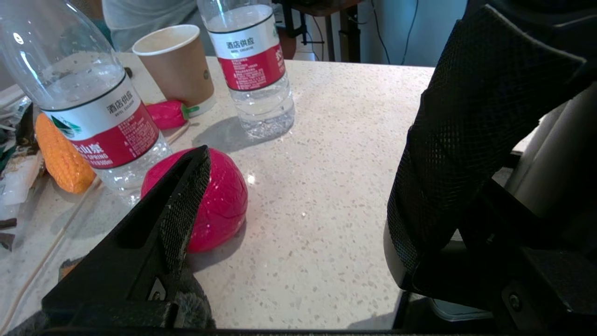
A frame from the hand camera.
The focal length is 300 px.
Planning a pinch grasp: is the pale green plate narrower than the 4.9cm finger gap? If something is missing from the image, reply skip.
skip
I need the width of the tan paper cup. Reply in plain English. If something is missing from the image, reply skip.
Around 6.7cm, I'd say.
